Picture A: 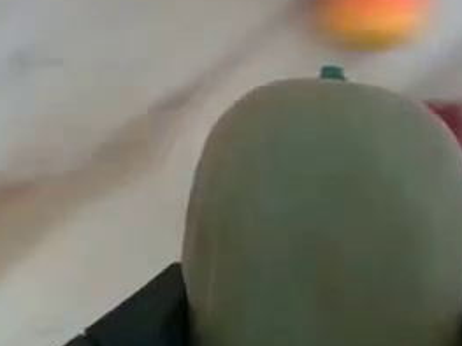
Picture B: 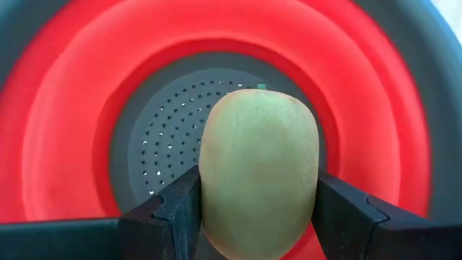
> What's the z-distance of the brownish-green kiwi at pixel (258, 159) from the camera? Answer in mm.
80
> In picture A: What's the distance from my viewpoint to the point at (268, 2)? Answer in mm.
178
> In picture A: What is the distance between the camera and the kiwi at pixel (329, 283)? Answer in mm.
79
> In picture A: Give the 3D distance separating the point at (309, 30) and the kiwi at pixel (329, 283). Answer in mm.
120
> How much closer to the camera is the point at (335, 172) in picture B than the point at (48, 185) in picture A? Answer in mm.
29
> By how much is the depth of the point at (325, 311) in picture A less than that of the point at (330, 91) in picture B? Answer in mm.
55
